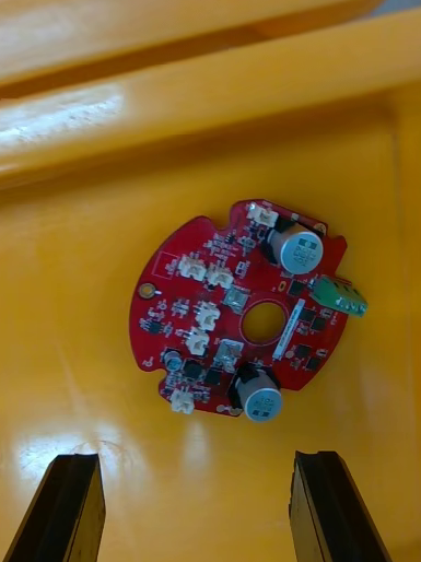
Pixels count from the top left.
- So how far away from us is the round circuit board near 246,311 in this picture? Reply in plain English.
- The depth of the round circuit board near 246,311 is 0.171 meters.
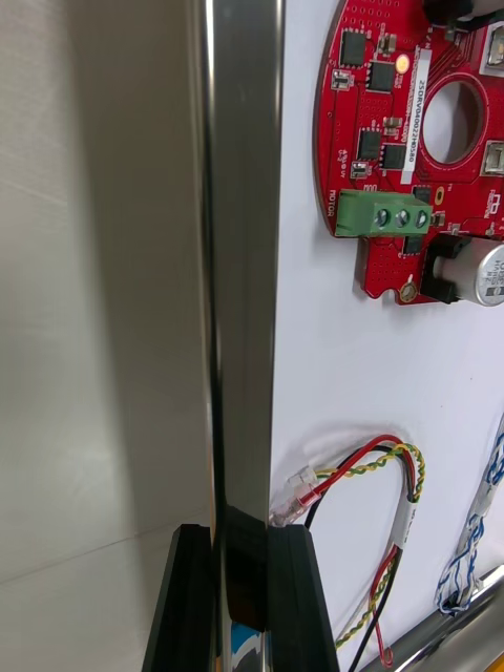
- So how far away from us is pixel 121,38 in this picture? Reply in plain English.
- The depth of pixel 121,38 is 0.078 meters.
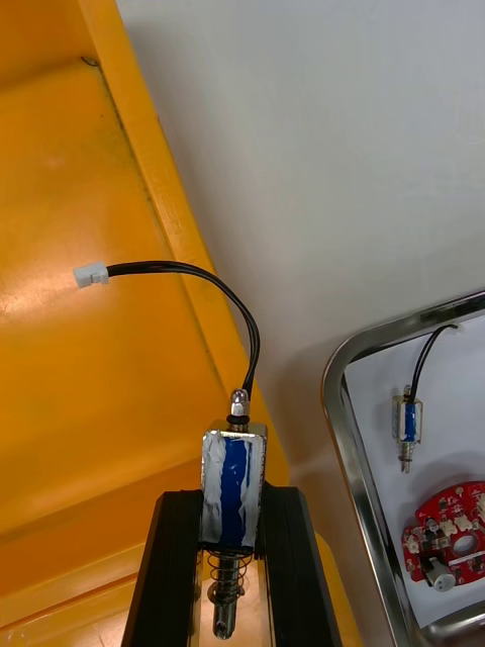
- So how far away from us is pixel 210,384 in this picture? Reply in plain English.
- The depth of pixel 210,384 is 0.268 meters.
